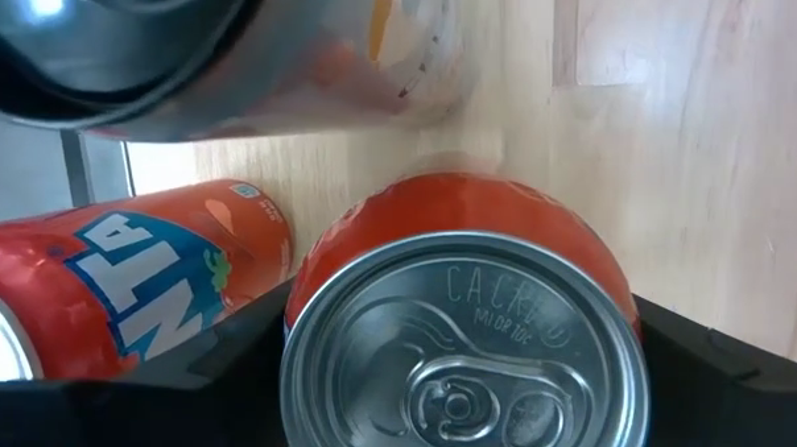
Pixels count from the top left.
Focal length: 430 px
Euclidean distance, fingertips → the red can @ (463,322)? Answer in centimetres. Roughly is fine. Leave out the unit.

4

